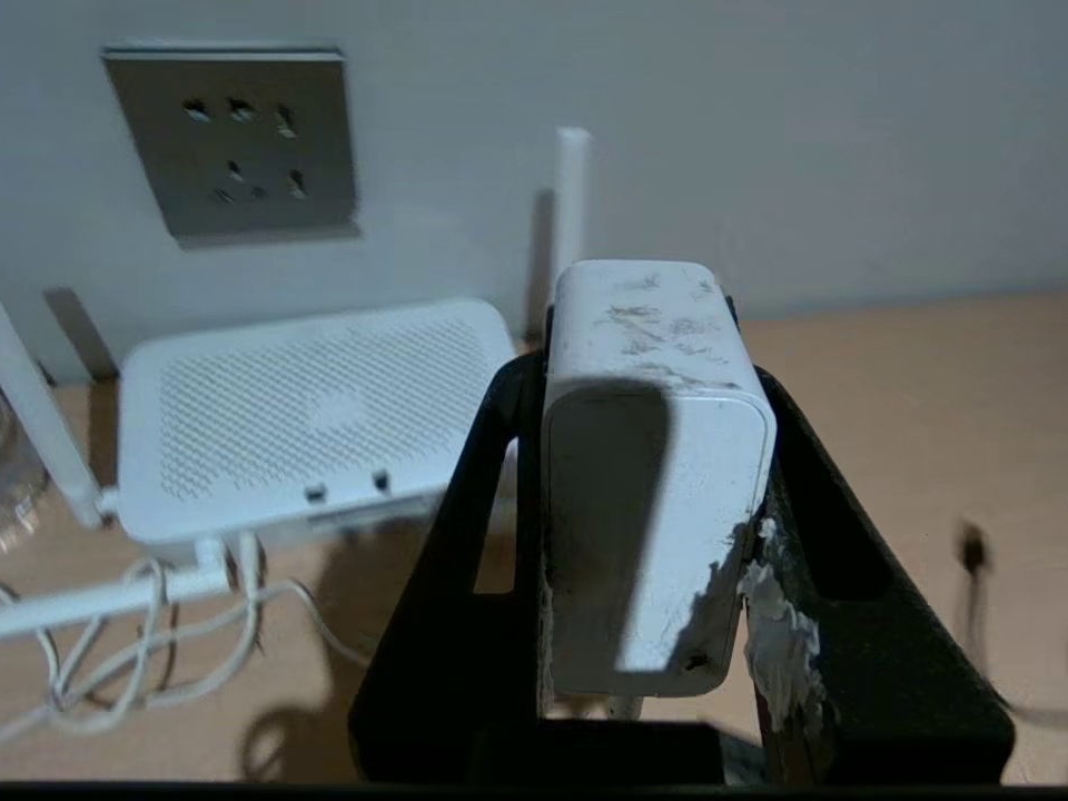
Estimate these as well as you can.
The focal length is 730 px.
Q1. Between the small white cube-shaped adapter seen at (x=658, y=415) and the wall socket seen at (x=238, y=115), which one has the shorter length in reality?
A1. the small white cube-shaped adapter

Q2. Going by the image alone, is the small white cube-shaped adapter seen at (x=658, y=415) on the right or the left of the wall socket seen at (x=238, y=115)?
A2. right

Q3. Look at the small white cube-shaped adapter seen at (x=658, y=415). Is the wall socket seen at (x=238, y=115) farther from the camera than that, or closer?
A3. farther

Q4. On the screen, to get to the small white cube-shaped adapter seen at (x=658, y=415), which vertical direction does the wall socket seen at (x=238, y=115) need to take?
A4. down

